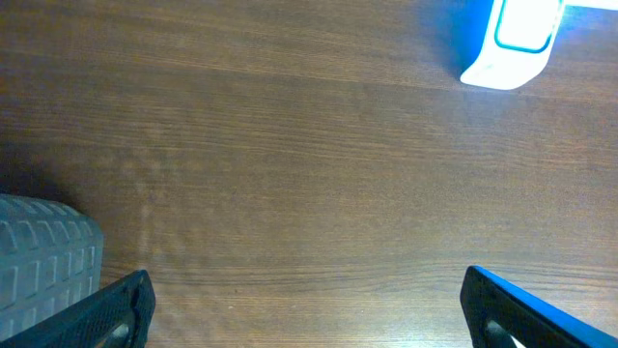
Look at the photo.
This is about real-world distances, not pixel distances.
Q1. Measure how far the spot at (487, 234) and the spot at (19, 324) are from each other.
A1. 49.6 centimetres

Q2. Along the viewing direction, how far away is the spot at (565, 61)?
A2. 46.4 centimetres

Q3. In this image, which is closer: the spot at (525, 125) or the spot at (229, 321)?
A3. The spot at (229, 321)

